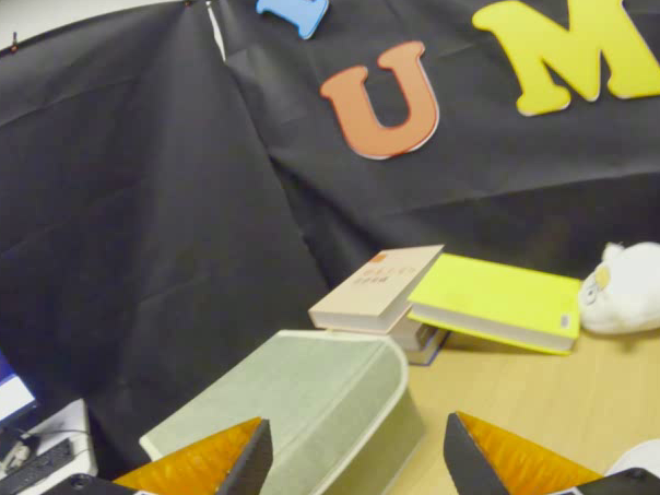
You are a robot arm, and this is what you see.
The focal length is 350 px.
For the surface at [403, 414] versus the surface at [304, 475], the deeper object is the surface at [403, 414].
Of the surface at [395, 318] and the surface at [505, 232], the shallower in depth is the surface at [395, 318].
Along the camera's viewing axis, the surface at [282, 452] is 226 mm out.
